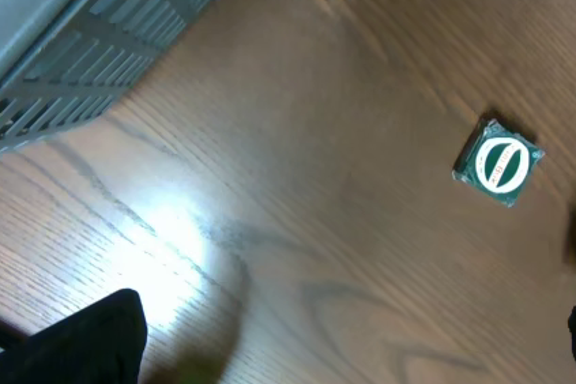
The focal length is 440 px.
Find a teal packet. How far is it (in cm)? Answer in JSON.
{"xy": [497, 160], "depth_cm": 41.2}
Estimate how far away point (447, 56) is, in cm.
42.4
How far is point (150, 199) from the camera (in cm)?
38.4
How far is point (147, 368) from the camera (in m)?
0.397
